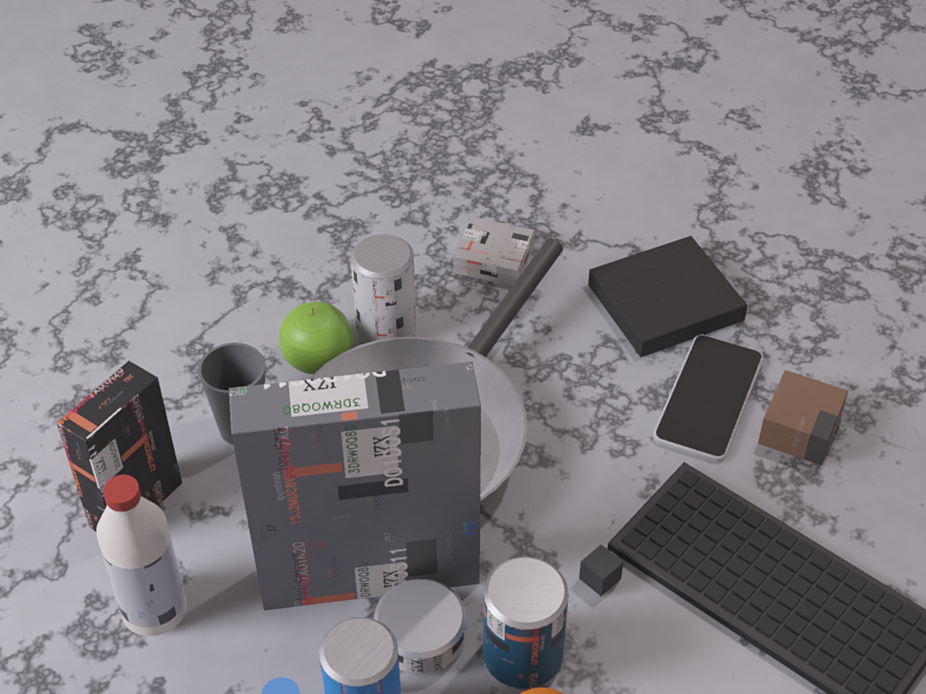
Figure out the depth difference between the spot at pixel (474, 180) and the closer bottle at pixel (140, 559)
Round it. Say it as you would aloud. -> Fifty-two centimetres.
how far away is the can at pixel (383, 288) from the camera in this shot
Round it. Say it as you would aloud. -> One hundred fifty-eight centimetres.
Who's closer to the camera, the spot at pixel (760, 74) or the box at pixel (120, 440)? -> The box at pixel (120, 440).
Depth reading at the spot at pixel (220, 615)? Round it. Say it as you would aloud. -> One hundred forty-four centimetres.
i need the depth for the spot at pixel (593, 651)
Round it. Say it as you would aloud. -> One hundred forty-one centimetres.
The spot at pixel (229, 159) vs the spot at pixel (512, 653), which is nearer the lens? -> The spot at pixel (512, 653).
